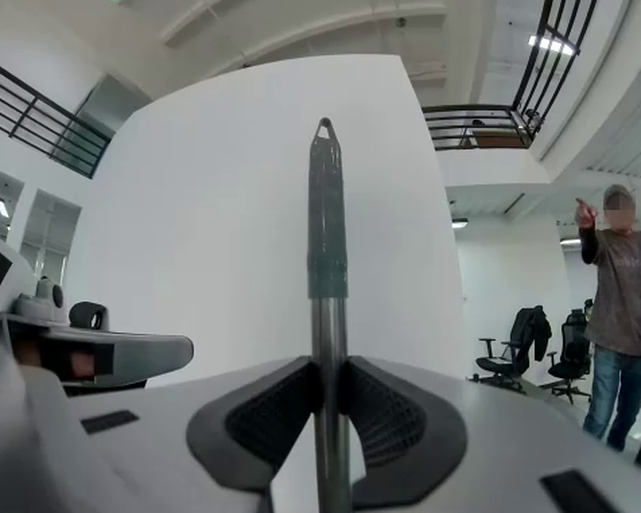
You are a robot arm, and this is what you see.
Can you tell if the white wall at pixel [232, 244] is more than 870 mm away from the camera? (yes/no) no
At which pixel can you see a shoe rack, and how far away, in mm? not in frame
